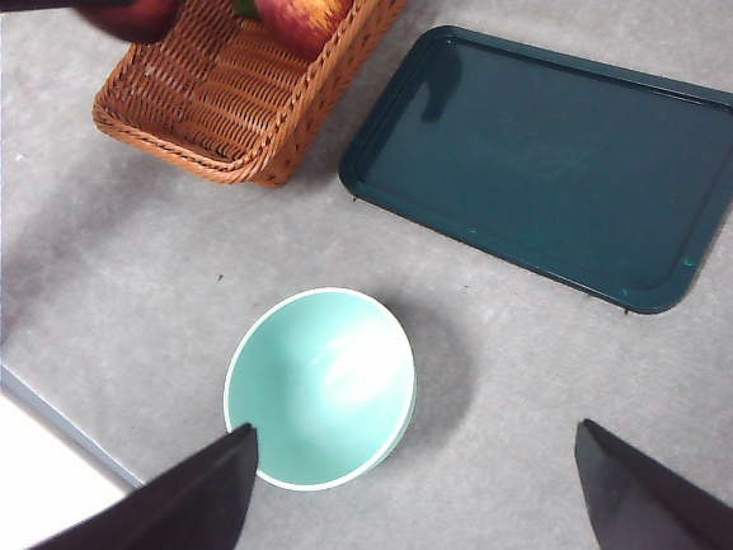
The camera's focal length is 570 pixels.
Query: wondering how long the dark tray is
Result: around 271 millimetres
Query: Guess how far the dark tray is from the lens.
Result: around 401 millimetres
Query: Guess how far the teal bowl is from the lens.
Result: around 391 millimetres
